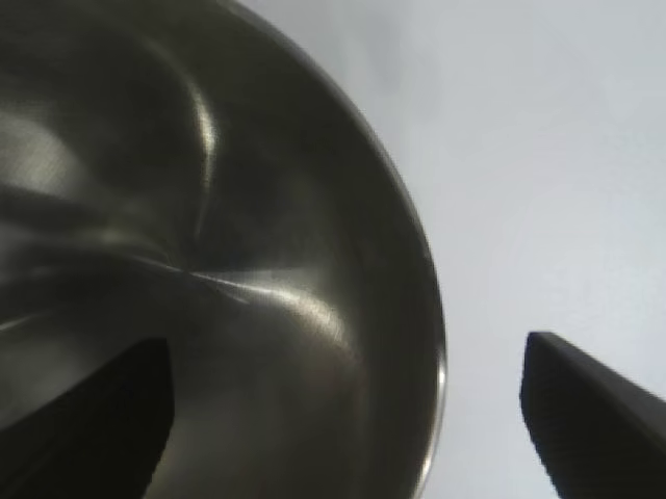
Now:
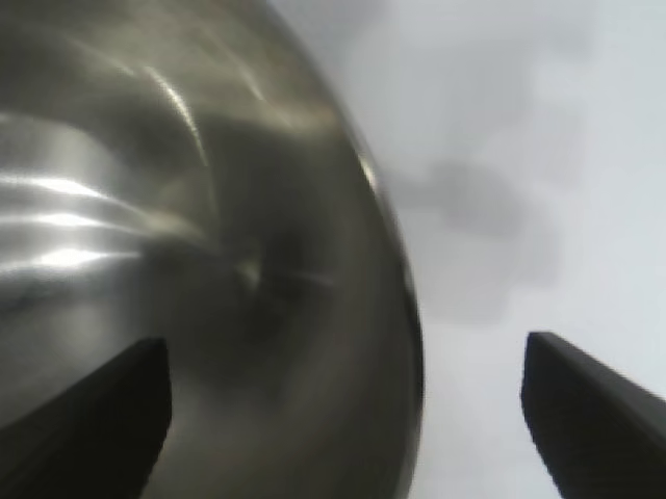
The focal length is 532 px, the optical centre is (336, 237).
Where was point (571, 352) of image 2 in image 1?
on the gripper
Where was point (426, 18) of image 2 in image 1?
out of view
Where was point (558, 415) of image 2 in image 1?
on the gripper
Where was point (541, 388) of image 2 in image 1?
on the gripper
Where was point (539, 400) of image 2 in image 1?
on the gripper
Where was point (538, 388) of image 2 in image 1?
on the gripper
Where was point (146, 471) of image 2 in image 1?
on the gripper
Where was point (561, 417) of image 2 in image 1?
on the gripper
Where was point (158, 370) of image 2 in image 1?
on the gripper
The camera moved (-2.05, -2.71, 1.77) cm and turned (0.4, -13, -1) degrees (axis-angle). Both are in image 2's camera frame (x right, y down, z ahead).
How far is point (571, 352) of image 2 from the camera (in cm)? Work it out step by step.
In image 1: it moves with the camera, so can't triangulate
Estimated depth ≈ 10.8 cm
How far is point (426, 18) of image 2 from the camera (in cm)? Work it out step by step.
In image 1: out of view, so can't triangulate
Estimated depth ≈ 19.9 cm
